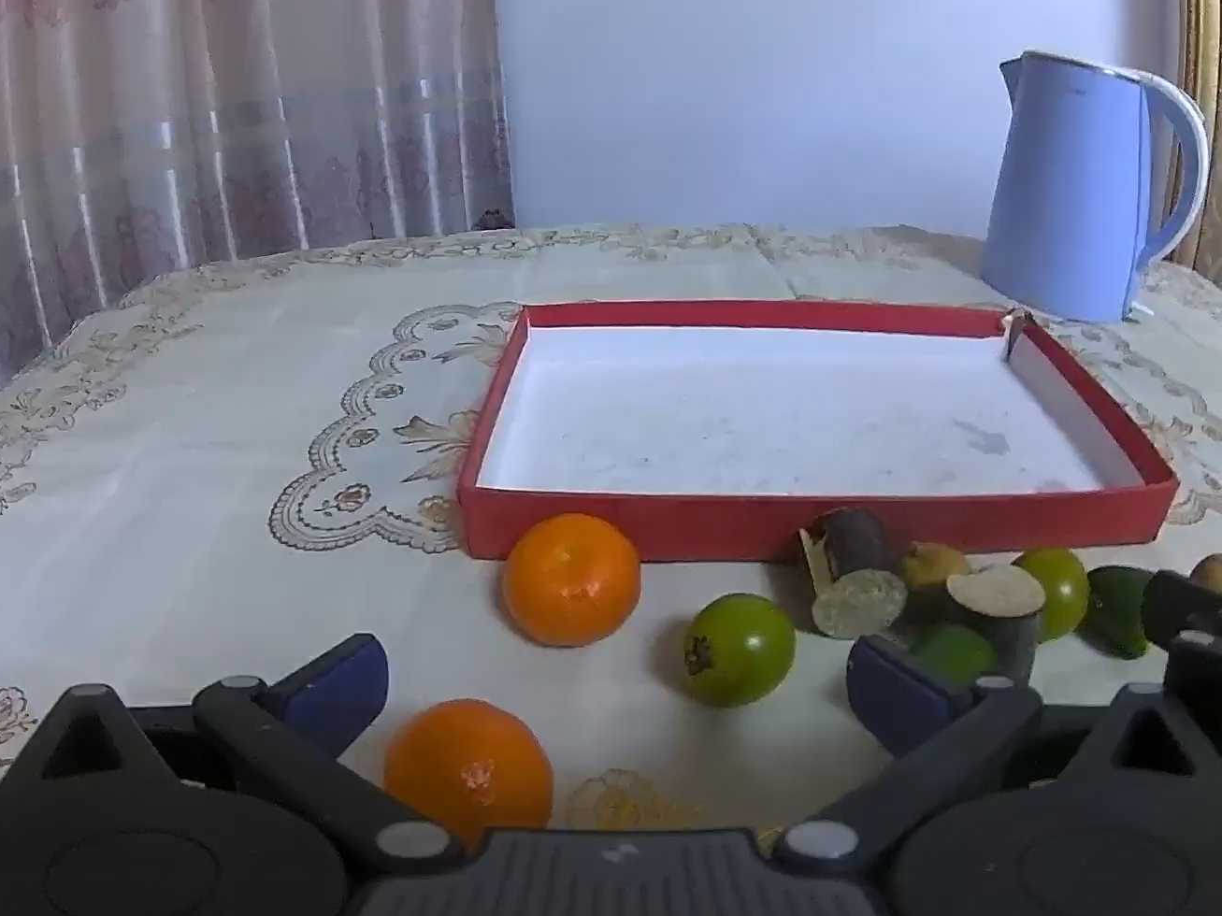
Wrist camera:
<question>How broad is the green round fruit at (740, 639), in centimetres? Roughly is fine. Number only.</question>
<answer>3</answer>
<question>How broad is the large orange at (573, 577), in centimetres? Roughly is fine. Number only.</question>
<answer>4</answer>
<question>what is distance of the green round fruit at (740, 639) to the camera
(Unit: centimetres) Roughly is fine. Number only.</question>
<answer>19</answer>
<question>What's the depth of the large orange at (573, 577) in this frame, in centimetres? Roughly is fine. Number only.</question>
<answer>22</answer>
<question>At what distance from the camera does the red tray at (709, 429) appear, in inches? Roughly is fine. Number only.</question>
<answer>13</answer>
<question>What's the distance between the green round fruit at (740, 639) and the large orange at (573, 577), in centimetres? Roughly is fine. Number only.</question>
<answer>6</answer>
